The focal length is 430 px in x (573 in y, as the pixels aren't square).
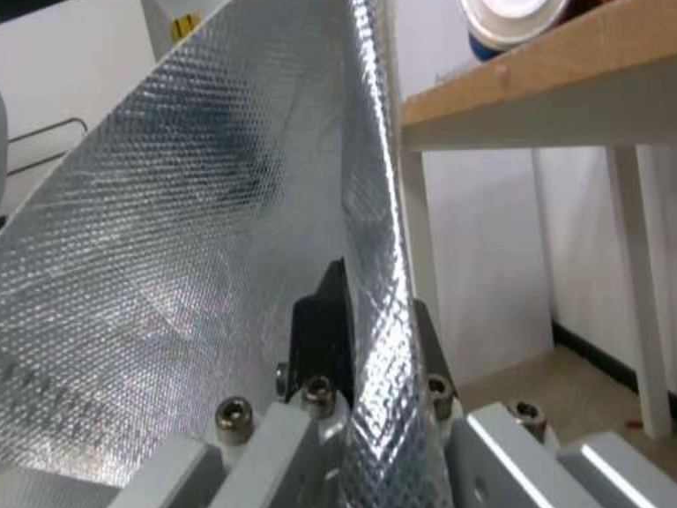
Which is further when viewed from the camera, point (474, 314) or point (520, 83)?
point (474, 314)

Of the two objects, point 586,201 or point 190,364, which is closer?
point 190,364

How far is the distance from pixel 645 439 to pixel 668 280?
0.288 metres

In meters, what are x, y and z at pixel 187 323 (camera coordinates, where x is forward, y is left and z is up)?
(0.162, 0.058, -0.020)

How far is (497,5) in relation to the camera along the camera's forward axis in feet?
1.093

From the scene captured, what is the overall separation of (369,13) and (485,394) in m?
1.370

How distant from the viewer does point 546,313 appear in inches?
57.31

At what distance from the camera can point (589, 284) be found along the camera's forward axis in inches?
50.45

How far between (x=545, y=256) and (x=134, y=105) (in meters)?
1.493

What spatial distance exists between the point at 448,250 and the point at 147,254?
4.294 ft

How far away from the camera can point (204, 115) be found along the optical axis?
15.0 centimetres

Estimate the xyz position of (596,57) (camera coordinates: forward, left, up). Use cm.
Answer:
(17.9, -10.4, 5.9)

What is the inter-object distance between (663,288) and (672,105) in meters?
1.021

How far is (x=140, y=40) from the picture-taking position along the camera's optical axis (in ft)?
8.571

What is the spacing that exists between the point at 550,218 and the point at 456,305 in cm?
35.6

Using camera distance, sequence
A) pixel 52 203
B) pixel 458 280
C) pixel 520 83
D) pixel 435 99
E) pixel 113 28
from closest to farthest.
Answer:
pixel 52 203 < pixel 520 83 < pixel 435 99 < pixel 458 280 < pixel 113 28

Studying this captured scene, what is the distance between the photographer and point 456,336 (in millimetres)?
1435

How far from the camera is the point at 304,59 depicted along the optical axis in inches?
5.99

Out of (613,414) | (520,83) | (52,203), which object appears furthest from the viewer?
(613,414)

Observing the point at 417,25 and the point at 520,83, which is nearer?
the point at 520,83

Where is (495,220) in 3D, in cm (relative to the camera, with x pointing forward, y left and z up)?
(139.6, -49.9, 7.7)

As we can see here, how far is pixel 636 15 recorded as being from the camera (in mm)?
158

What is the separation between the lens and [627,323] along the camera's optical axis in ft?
3.839
